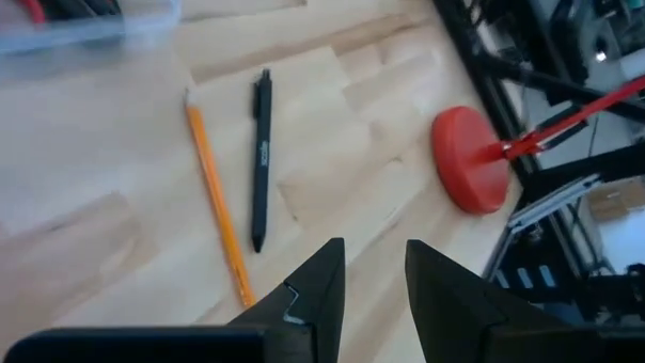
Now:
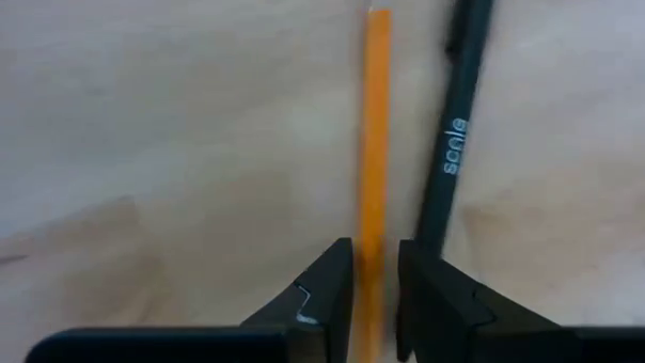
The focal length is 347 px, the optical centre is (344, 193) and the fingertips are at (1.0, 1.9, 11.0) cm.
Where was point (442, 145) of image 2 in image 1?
[259, 154]
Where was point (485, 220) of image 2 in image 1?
[287, 187]
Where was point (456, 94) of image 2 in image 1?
[261, 133]
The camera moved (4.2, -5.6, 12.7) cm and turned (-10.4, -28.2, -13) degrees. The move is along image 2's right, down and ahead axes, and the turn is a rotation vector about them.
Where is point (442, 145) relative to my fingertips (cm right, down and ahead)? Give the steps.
Match in image 1: (259, 154)
Lens distortion: small
Corrected for the turn = (259, 154) rotated by (10.4, 28.2, 13) degrees = (452, 88)
Parallax in y = 88 - 145 = -57 px
Pixels from centre = 88 - 193 = -105 px
Depth = (focal length · move down - pixels from centre · move ahead) / parallax = (347 · (-5.6) - (-105) · 12.7) / (-57) = (-1943.2 - (-1333.5)) / (-57) = -609.7 / (-57) = 10.7 cm
Right of the camera = (x - centre x) · depth / focal length = (442 - 344) · 10.7 / 347 = 3.0 cm
Down from the camera = (y - centre y) · depth / focal length = (145 - 193) · 10.7 / 347 = -1.5 cm
From the fingertips = (right, down, depth) - fingertips = (3.0, -1.5, 10.7) - (1.0, 1.9, 11.0) = (2.0, -3.4, -0.3) cm
If I closed now, would that point be between the fingertips? no
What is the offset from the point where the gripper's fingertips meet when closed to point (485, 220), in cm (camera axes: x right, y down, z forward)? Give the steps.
Match in image 1: (287, 187)
Lens distortion: small
Corrected for the turn = (287, 187) rotated by (10.4, 28.2, 13) degrees = (473, 128)
Parallax in y = 128 - 220 = -92 px
Pixels from centre = 128 - 193 = -65 px
Depth = (focal length · move down - pixels from centre · move ahead) / parallax = (347 · (-5.6) - (-65) · 12.7) / (-92) = (-1943.2 - (-825.5)) / (-92) = -1117.7 / (-92) = 12.1 cm
Right of the camera = (x - centre x) · depth / focal length = (485 - 344) · 12.1 / 347 = 4.9 cm
Down from the camera = (y - centre y) · depth / focal length = (220 - 193) · 12.1 / 347 = 0.9 cm
From the fingertips = (right, down, depth) - fingertips = (4.9, 0.9, 12.1) - (1.0, 1.9, 11.0) = (3.9, -1.0, 1.1) cm
If I closed now, would that point be between the fingertips? maybe
